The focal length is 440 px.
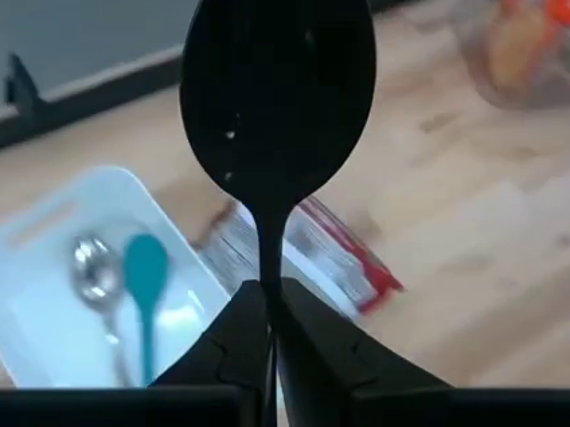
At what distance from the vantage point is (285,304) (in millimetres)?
90

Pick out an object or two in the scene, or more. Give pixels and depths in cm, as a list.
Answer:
- tray [31,269]: 30.7 cm
- metal spoon [89,269]: 32.1 cm
- teal spoon [145,269]: 32.4 cm
- black spoon [280,78]: 9.4 cm

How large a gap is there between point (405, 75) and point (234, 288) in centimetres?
29.9

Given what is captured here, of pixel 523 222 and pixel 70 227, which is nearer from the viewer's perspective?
pixel 70 227

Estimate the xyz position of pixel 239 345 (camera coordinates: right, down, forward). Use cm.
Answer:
(-0.7, 2.1, 6.9)

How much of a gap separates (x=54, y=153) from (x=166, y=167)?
0.334 feet

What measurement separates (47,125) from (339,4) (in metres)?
0.366

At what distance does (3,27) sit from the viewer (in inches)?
57.03

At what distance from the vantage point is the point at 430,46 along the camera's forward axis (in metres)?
0.498

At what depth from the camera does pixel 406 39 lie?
1.628ft

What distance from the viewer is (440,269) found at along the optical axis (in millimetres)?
393

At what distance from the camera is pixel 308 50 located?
0.306ft

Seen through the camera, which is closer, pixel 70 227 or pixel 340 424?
pixel 340 424

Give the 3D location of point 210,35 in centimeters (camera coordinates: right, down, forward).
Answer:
(-1.6, -3.7, 9.0)

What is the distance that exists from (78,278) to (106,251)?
31 mm

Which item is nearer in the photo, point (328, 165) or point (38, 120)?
point (328, 165)

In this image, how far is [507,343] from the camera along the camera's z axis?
37.6cm

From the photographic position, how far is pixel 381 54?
1.579ft
